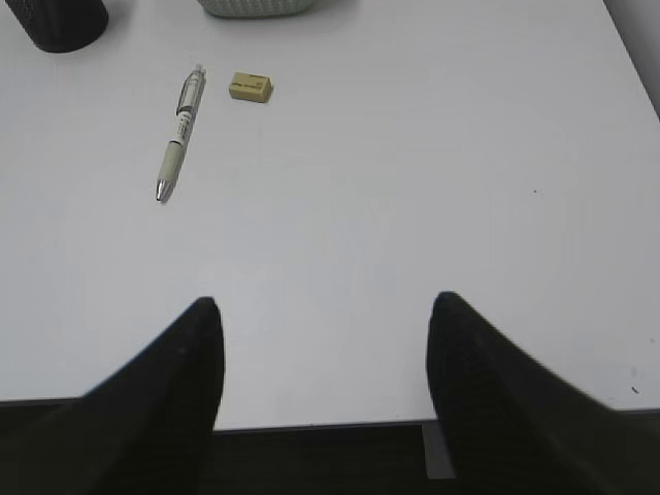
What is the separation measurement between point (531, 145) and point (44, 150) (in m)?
0.394

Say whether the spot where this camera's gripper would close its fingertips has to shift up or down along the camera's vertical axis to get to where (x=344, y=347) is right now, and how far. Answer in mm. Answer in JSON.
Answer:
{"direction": "down", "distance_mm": 51}

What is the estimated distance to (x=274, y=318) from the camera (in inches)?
13.27

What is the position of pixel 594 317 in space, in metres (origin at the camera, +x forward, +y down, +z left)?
(0.322, 0.056, -0.166)

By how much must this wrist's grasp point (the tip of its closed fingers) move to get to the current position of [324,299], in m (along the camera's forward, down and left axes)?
(0.220, 0.023, 0.004)

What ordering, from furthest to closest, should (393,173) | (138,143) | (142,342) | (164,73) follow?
(164,73)
(138,143)
(393,173)
(142,342)

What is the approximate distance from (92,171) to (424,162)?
0.871ft

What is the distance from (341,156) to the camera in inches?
15.74

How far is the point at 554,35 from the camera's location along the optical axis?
447mm

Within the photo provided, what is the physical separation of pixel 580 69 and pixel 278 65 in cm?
25.7

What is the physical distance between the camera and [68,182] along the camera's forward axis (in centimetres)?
40.7

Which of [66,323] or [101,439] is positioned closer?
[101,439]

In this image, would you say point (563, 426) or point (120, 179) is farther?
point (120, 179)

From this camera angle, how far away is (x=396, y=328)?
327 millimetres

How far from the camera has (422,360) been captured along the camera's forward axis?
0.316 m

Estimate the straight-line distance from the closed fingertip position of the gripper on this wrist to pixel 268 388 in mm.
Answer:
211

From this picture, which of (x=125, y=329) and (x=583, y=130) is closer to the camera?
(x=125, y=329)

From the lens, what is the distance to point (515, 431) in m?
0.072

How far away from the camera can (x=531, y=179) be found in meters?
0.376

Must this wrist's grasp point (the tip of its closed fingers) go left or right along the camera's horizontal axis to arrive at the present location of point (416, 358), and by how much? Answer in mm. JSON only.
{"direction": "right", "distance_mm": 54}

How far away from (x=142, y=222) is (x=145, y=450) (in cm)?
33.3

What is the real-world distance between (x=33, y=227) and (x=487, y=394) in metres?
0.396

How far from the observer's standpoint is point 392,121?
0.414 m

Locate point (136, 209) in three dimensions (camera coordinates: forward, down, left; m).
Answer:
(0.389, -0.014, 0.150)

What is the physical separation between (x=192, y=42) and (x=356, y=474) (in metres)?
0.792

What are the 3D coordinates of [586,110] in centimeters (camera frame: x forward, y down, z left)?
(40.4, -9.3, -20.1)

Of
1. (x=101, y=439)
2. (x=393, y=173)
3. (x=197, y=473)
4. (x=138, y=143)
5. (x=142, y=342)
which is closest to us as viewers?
(x=101, y=439)
